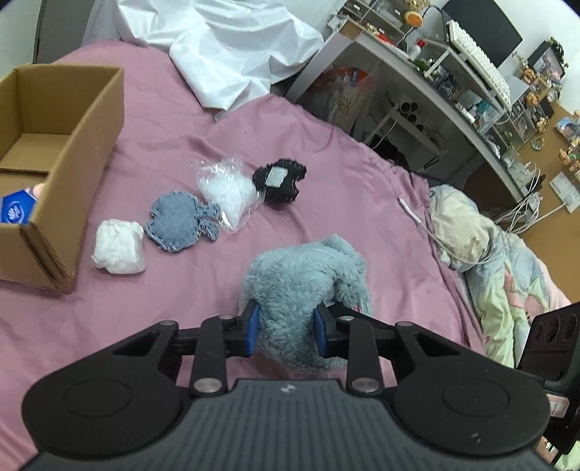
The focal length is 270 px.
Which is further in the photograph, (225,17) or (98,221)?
(225,17)

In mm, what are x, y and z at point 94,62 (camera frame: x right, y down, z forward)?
(-342, -318, 303)

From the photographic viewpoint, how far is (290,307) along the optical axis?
0.439ft

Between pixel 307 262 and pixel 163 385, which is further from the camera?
pixel 307 262

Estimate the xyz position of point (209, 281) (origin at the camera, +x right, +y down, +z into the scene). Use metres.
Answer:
(-0.066, 0.034, 0.221)

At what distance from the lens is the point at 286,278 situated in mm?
140

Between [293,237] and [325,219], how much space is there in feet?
0.220

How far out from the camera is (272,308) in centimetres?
13.6

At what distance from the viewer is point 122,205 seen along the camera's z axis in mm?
218

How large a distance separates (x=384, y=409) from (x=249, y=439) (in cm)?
3.1

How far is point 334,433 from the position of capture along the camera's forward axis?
0.044 metres

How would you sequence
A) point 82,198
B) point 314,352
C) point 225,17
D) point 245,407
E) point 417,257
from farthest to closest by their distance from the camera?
point 225,17 > point 417,257 > point 82,198 > point 314,352 > point 245,407

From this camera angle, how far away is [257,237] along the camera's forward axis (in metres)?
0.273

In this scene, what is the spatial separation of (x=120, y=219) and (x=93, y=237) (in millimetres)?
32

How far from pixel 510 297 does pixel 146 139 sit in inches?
28.21

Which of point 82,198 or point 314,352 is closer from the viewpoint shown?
point 314,352

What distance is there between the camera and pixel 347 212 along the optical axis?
0.378m

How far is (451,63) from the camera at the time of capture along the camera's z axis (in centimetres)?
64.0

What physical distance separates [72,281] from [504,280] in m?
0.714

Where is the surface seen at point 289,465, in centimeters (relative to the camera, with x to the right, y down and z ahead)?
(0.0, 4.1, 3.7)

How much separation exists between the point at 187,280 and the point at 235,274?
0.147ft

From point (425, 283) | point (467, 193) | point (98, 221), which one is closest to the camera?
point (98, 221)

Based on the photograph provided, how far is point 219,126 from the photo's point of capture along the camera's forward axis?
0.339 meters
